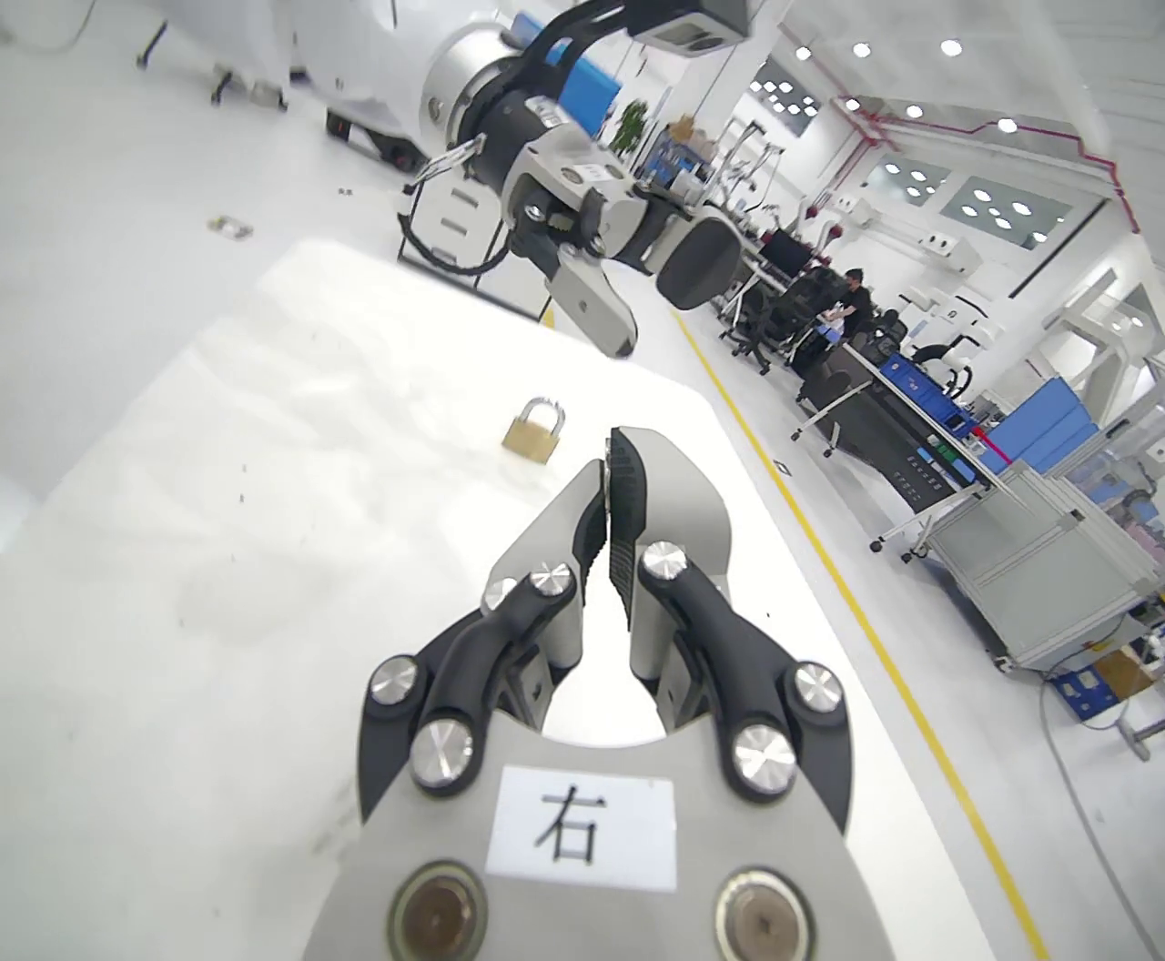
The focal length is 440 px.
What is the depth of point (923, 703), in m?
1.74
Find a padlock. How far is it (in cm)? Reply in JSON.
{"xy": [536, 429], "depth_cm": 38.7}
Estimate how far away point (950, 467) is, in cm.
249.6
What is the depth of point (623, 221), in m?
0.24
